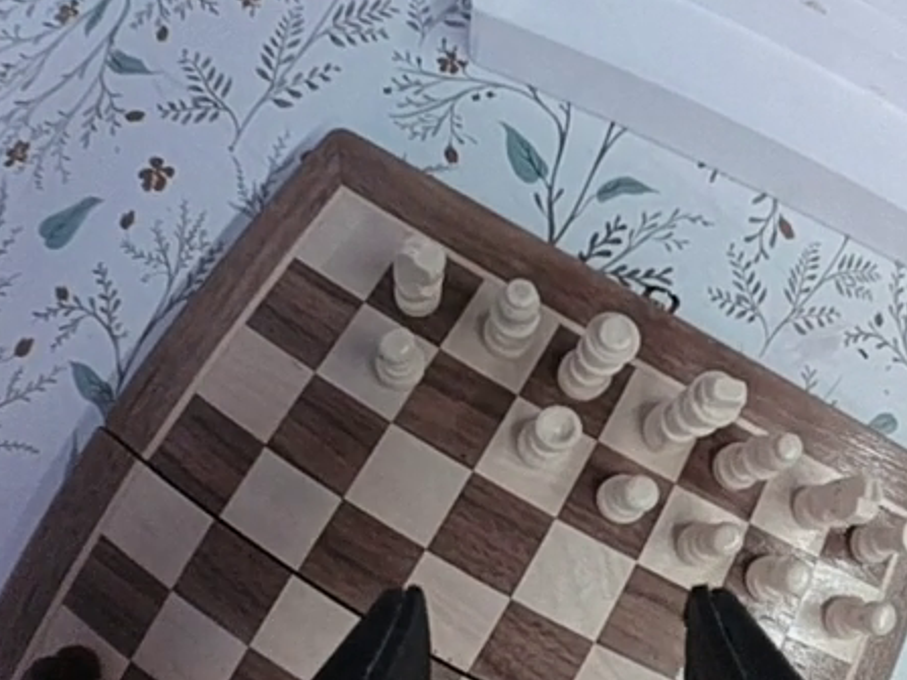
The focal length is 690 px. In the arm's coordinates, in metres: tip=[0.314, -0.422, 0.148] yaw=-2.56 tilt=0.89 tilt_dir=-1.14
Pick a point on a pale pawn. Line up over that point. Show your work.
Pale pawn: at (749, 461)
Where the gripper would land: (491, 591)
Offset right in the image: about 0.078 m
Offset up in the image: about 0.038 m
Image right, in the arm's axes = (cos(yaw), sin(yaw)) = (cos(-2.56), sin(-2.56)) = (-0.836, -0.549)
Image up, in the arm's axes = (-sin(yaw), cos(yaw)) = (0.549, -0.836)
Move = offset right * image right + offset up * image up = 0.078 * (-0.836, -0.549) + 0.038 * (0.549, -0.836) = (-0.044, -0.075) m
Target = tip + move = (0.314, -0.422) + (-0.044, -0.075) = (0.270, -0.497) m
Distance to move = sqrt((-0.044)^2 + (-0.075)^2) = 0.087 m
Already lined up (within 0.02 m)? 0.087 >= 0.02, so no
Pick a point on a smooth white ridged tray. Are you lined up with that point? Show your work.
Smooth white ridged tray: at (786, 29)
Where the gripper would land: (491, 591)
Offset right in the image: about 0.148 m
Offset up in the image: about 0.265 m
Image right, in the arm's axes = (cos(yaw), sin(yaw)) = (cos(-2.56), sin(-2.56)) = (-0.836, -0.549)
Image up, in the arm's axes = (-sin(yaw), cos(yaw)) = (0.549, -0.836)
Move = offset right * image right + offset up * image up = 0.148 * (-0.836, -0.549) + 0.265 * (0.549, -0.836) = (0.022, -0.303) m
Target = tip + move = (0.314, -0.422) + (0.022, -0.303) = (0.336, -0.725) m
Distance to move = sqrt(0.022^2 + (-0.303)^2) = 0.304 m
Lined up (within 0.02 m)? 0.304 >= 0.02, so no
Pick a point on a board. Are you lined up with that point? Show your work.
Board: at (258, 490)
Where the gripper would land: (491, 591)
Offset right in the image: about -0.075 m
Offset up in the image: about 0.028 m
Image right, in the arm's axes = (cos(yaw), sin(yaw)) = (cos(-2.56), sin(-2.56)) = (-0.836, -0.549)
Image up, in the arm's axes = (-sin(yaw), cos(yaw)) = (0.549, -0.836)
Move = offset right * image right + offset up * image up = -0.075 * (-0.836, -0.549) + 0.028 * (0.549, -0.836) = (0.078, 0.018) m
Target = tip + move = (0.314, -0.422) + (0.078, 0.018) = (0.392, -0.404) m
Distance to move = sqrt(0.078^2 + 0.018^2) = 0.080 m
Lined up (within 0.02 m)? 0.080 >= 0.02, so no
